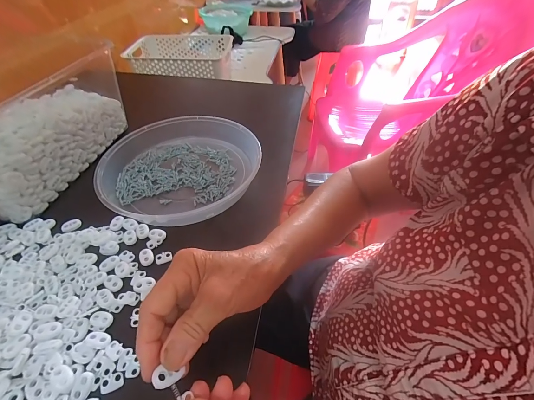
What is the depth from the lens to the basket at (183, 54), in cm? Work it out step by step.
Edge pixels: (121, 53), (230, 59)
True span across the line of sight ≈ 34.7 cm
Apparent span = √((230 - 121)² + (59 - 53)²) = 109 px
Focal length ≈ 260 px
Distance = focal length · true span / apparent span = 260 · 34.7 / 109 = 82.8 cm
